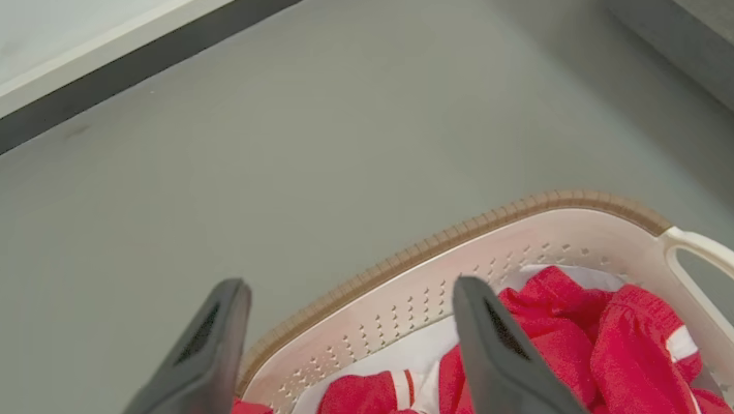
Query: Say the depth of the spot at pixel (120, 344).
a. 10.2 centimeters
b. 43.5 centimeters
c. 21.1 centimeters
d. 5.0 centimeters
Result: b.
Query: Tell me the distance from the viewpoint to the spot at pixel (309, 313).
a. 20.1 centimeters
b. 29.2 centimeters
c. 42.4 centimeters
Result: b.
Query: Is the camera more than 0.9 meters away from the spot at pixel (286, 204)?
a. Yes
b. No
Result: b.
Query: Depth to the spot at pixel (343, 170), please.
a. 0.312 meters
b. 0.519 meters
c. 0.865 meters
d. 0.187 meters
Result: b.
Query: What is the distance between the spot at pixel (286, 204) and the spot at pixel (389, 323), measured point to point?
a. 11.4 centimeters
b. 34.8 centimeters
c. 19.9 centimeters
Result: c.
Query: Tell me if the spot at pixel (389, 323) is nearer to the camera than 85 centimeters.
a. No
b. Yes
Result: b.
